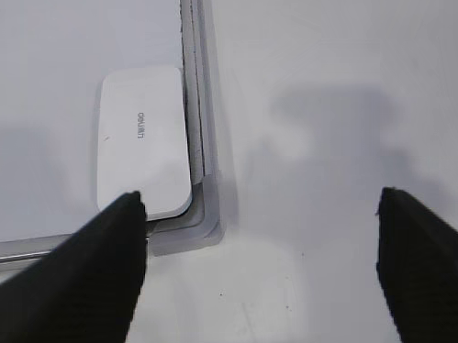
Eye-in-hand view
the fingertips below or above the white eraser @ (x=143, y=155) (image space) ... below
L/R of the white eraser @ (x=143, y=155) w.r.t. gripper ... left
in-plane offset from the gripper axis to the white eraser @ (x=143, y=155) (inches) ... left 3.1, down 3.0
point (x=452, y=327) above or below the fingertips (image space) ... below
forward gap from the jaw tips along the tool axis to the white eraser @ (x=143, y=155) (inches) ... 7.0
